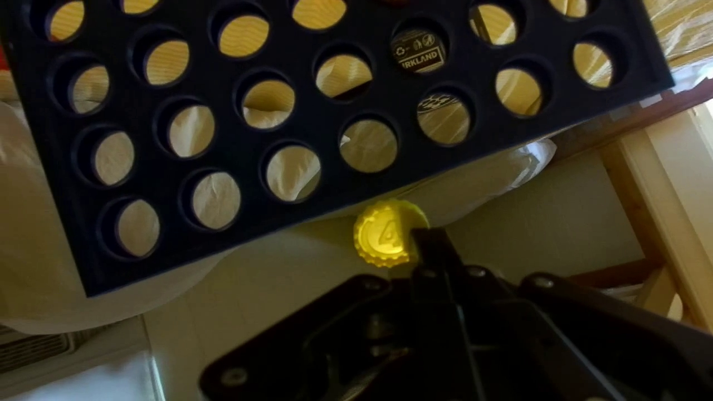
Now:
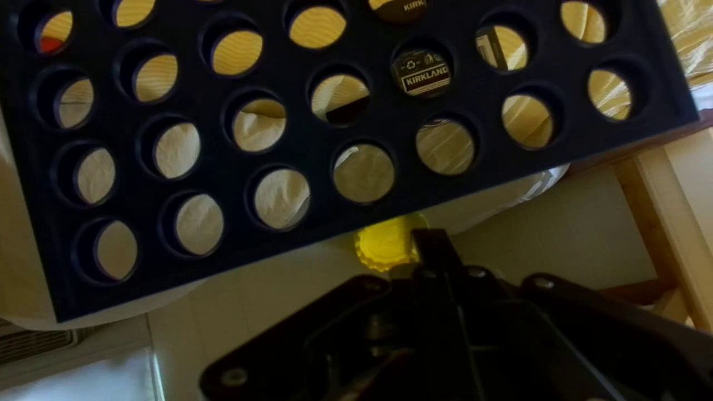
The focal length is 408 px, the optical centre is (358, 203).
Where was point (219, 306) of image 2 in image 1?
[215, 305]
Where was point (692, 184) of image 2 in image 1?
[674, 165]
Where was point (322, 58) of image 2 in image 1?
[326, 38]
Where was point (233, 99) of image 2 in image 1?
[243, 80]
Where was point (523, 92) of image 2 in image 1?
[515, 65]
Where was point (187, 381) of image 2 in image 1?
[186, 383]
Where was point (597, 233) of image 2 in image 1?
[584, 218]
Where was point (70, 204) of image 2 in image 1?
[91, 184]
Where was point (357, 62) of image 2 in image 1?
[359, 41]
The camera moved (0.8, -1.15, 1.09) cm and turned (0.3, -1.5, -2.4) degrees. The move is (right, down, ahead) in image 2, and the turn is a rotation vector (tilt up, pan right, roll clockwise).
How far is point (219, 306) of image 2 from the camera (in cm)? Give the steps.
In image 1: (215, 305)
Lens distortion: small
Corrected for the turn = (215, 305) rotated by (-0.3, 1.5, 2.4) degrees = (223, 301)
Shift in y = 301 - 306 = -5 px, too small to triangulate
Estimated depth ≈ 132.4 cm
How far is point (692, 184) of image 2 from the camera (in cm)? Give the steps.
In image 1: (674, 165)
Lens distortion: small
Corrected for the turn = (674, 165) rotated by (-0.3, 1.5, 2.4) degrees = (693, 180)
Shift in y = 180 - 184 = -4 px, too small to triangulate
Estimated depth ≈ 139.8 cm
